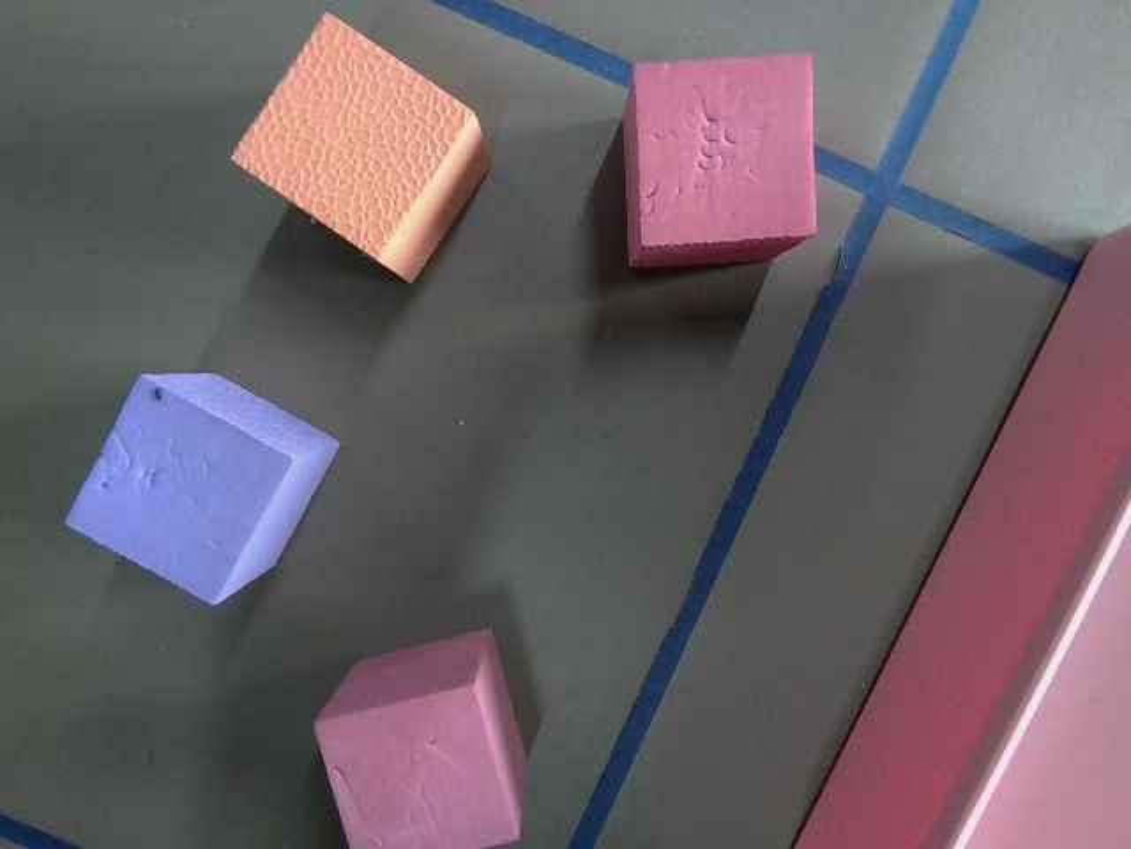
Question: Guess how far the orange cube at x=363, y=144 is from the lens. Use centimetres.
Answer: 27.5cm.

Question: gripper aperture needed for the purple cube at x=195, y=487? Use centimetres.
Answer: That'd be about 7.7cm.

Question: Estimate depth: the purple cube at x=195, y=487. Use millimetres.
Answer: That's 283mm.

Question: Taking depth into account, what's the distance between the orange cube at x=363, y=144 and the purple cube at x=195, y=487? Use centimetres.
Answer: Best guess: 13.1cm.

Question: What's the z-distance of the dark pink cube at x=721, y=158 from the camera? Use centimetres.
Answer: Depth: 27.7cm.

